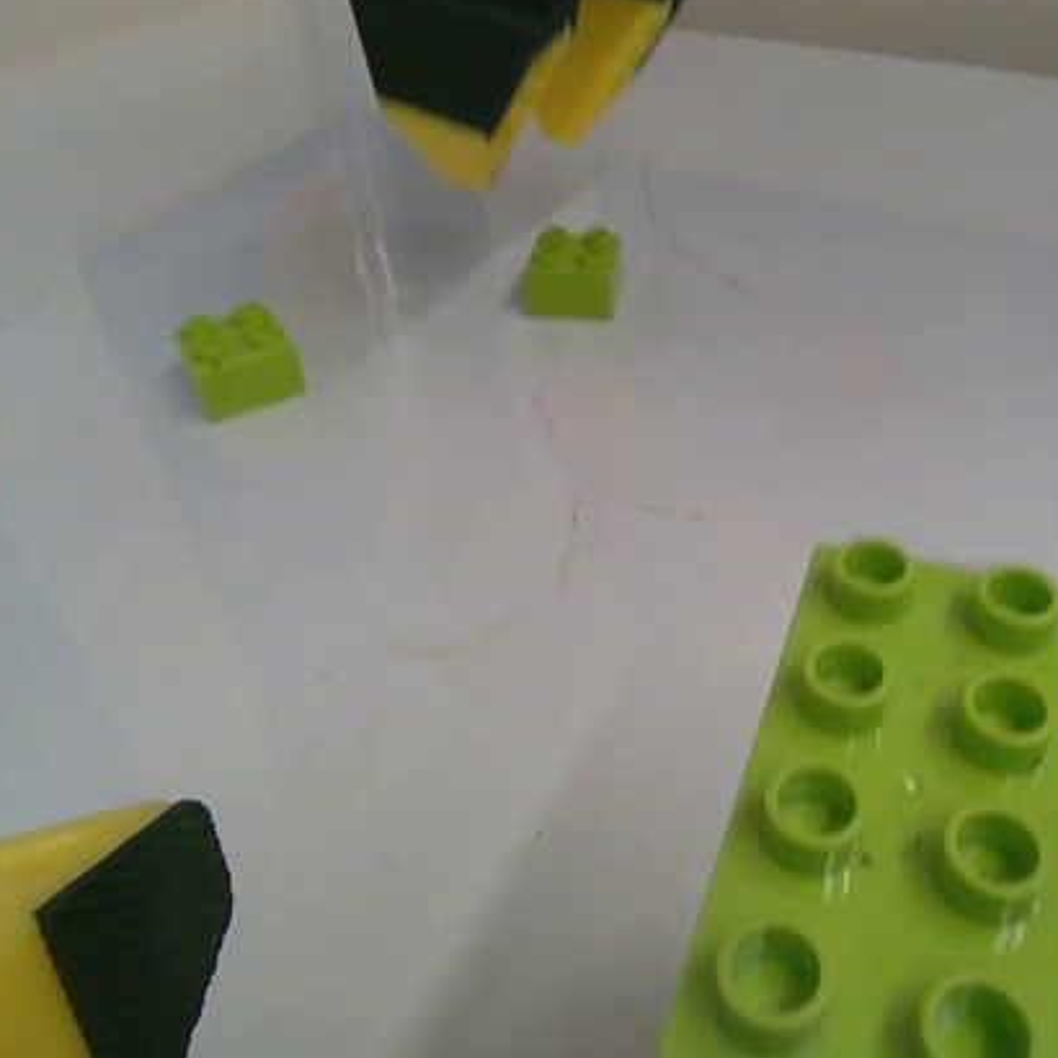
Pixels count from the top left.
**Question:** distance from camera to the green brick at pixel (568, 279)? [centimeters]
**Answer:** 36.5 centimeters.

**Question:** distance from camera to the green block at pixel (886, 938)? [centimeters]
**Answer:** 8.4 centimeters.

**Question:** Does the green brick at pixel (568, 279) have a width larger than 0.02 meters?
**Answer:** Yes.

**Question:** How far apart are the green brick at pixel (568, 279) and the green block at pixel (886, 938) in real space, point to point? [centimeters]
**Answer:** 30.6 centimeters.

